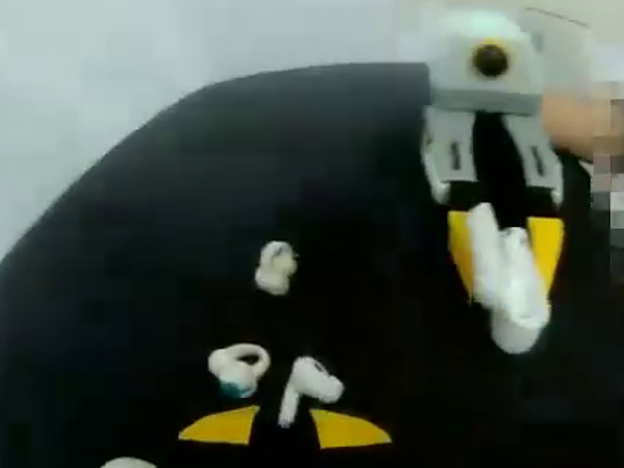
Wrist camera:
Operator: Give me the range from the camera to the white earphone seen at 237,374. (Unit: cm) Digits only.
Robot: 13.3
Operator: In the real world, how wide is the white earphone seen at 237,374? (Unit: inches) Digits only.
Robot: 1.0
